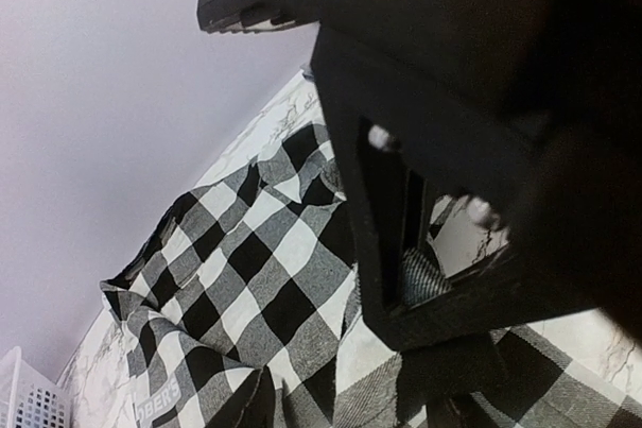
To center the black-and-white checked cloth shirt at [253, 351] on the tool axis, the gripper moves 0.075 m left and 0.132 m down.
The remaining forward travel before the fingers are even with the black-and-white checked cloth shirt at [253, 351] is 0.125 m.
